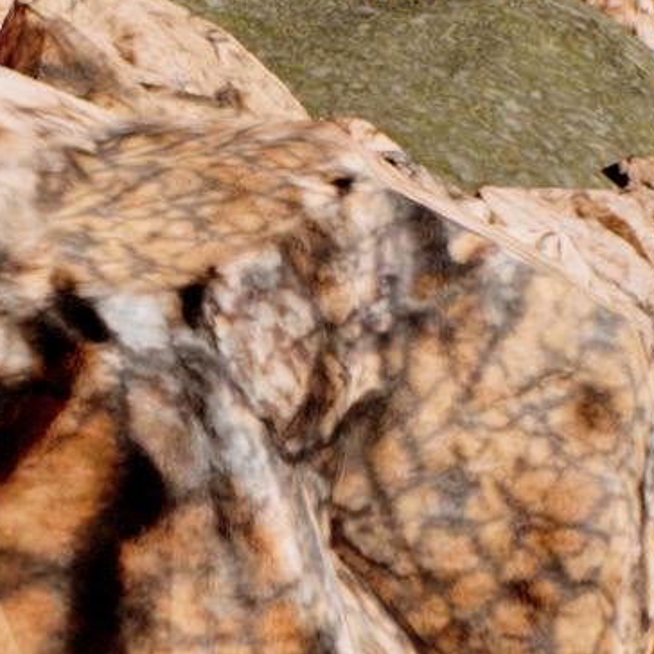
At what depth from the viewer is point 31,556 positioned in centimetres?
327

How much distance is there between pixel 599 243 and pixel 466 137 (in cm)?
729

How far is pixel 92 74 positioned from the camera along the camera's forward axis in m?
13.4

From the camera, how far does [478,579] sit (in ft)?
16.1

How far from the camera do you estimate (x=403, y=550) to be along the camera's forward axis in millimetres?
4946

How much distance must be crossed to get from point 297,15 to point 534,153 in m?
16.7

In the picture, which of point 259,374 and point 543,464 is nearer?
point 259,374

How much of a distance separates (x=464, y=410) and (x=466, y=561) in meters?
1.31

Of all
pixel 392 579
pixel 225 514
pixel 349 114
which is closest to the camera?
pixel 225 514

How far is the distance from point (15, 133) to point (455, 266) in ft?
13.4

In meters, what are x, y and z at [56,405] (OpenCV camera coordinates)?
(-1.68, 0.49, 3.33)

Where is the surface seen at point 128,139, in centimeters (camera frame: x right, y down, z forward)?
(-206, -188, 599)

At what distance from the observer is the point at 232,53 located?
68.5ft

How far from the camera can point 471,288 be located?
5.51 meters

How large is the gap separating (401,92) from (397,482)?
83.3 feet

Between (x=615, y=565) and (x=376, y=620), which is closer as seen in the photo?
(x=376, y=620)

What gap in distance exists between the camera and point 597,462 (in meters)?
5.33

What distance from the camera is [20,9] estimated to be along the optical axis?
1367 centimetres

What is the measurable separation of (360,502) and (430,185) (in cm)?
873

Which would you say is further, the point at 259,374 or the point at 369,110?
the point at 369,110

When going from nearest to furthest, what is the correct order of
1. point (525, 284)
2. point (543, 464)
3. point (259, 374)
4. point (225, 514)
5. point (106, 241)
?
point (225, 514), point (259, 374), point (106, 241), point (543, 464), point (525, 284)

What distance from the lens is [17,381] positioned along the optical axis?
11.1ft

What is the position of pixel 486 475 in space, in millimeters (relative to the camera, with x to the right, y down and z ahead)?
(1357, 1327, 5113)
